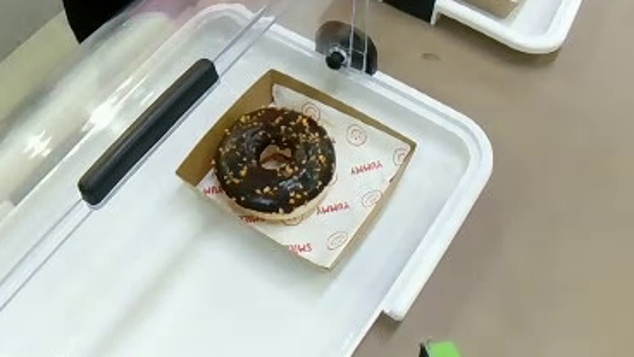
Confirm or deny: the chocolate donut located at column 274, row 157 is wider than 16 cm. Answer yes or no. No
